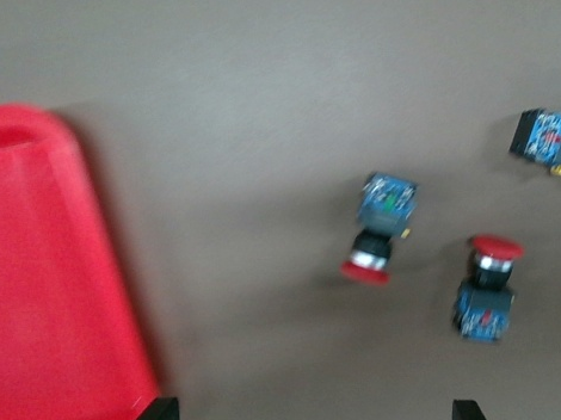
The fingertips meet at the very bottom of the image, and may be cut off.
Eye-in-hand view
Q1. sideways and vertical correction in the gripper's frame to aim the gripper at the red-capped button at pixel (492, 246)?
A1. Go 11.9cm to the right and 3.7cm up.

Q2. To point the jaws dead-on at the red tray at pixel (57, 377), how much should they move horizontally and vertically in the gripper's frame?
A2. Shift 22.0cm to the left and 6.9cm down.

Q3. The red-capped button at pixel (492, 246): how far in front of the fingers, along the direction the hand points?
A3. Roughly 18.5cm.

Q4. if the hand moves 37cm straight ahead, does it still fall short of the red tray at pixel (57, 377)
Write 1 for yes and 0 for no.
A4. 0

